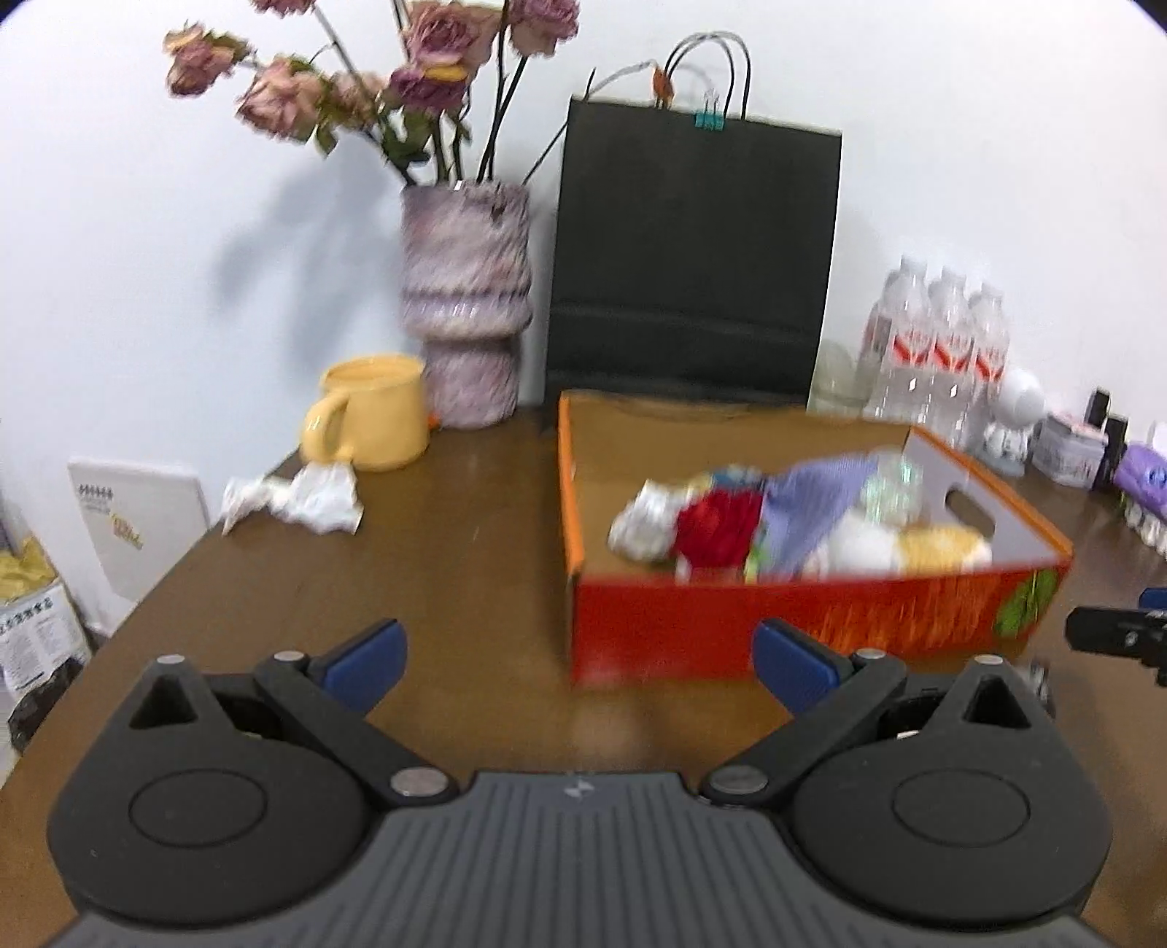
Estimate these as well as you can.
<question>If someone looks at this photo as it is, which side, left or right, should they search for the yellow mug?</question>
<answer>Left.</answer>
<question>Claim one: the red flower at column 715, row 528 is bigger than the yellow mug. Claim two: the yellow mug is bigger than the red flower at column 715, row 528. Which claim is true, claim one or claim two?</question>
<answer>Claim two.</answer>
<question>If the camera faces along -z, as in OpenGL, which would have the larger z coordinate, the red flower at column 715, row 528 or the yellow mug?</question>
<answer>The red flower.</answer>
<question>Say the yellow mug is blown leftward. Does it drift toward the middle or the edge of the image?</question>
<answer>The edge.</answer>
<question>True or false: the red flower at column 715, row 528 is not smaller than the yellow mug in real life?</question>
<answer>False.</answer>
